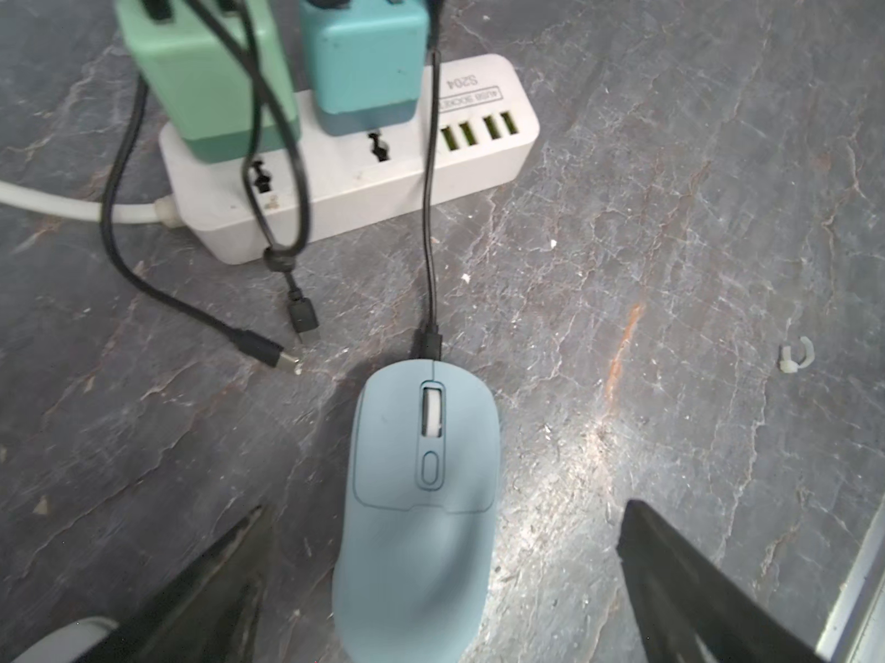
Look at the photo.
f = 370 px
(1) If the light blue wireless mouse and the green charger near (198,74) were packed into a tray keeping their left-to-right order from the photo, which end would the green charger near (198,74) go in, right or left?
Solution: left
(2) If the image were mistakenly rotated a full 360 degrees, which side of centre would the green charger near (198,74) land on, left or right?
Solution: left
(3) If the gripper ignored the item closer to the image's top edge, which of the green charger near (198,74) or the light blue wireless mouse would it pick?
Solution: the light blue wireless mouse
(4) If the robot's leftward approach in the camera view was meant to end in line with the white power strip, which error did it make, stopped short or overshot?
Solution: stopped short
